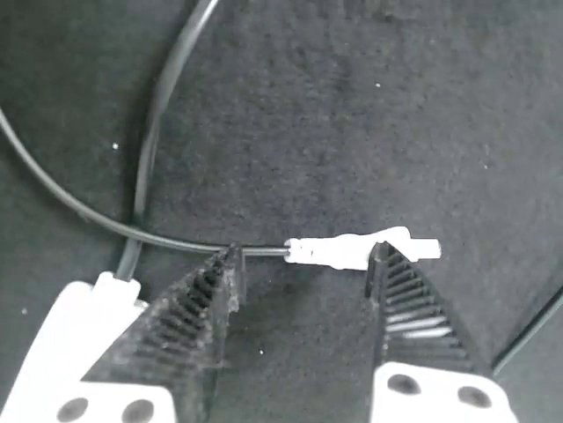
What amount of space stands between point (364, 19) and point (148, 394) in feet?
0.376

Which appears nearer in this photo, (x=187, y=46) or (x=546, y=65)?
(x=187, y=46)

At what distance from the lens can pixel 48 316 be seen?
0.387 feet

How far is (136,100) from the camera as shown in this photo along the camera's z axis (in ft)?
0.362

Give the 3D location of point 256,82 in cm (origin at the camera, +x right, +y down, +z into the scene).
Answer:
(-0.6, -3.6, 11.8)

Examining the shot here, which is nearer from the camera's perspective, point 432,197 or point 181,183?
point 181,183

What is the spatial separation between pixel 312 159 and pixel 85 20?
7.4 cm

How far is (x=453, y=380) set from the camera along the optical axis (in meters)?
0.077

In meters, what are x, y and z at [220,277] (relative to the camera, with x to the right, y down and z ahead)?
(-0.016, 0.020, 0.112)

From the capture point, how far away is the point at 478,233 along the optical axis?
15.8 cm

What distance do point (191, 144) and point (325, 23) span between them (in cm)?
5.4

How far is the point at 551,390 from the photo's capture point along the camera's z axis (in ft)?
0.661

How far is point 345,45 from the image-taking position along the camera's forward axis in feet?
0.402

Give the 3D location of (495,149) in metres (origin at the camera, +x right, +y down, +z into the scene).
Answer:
(0.081, -0.021, 0.149)

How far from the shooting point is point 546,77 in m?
0.146

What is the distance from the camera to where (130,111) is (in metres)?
0.111

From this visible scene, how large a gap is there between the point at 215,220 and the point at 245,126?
3.1 centimetres

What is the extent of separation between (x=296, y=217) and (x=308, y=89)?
41 mm

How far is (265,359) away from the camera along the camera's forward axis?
14.6 cm

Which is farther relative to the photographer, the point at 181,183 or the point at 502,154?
the point at 502,154

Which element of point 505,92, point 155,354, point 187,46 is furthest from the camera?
point 505,92

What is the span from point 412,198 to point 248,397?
0.094 metres

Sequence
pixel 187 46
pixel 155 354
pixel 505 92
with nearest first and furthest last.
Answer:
pixel 155 354 < pixel 187 46 < pixel 505 92
